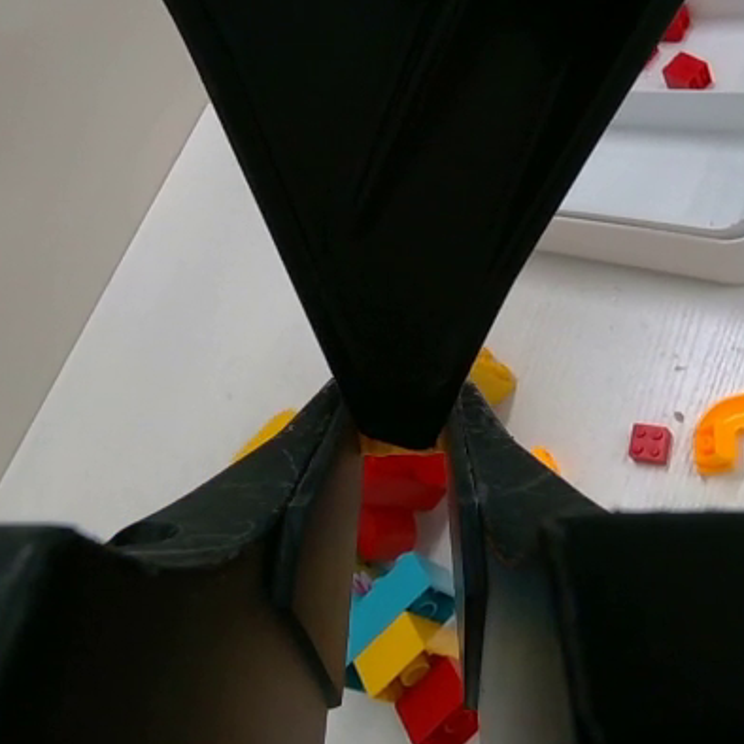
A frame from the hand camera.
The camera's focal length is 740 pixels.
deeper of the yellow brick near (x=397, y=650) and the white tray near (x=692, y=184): The white tray
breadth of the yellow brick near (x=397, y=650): 2.0 cm
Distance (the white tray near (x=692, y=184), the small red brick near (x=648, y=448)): 14.5 cm
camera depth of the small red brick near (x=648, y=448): 34.2 cm
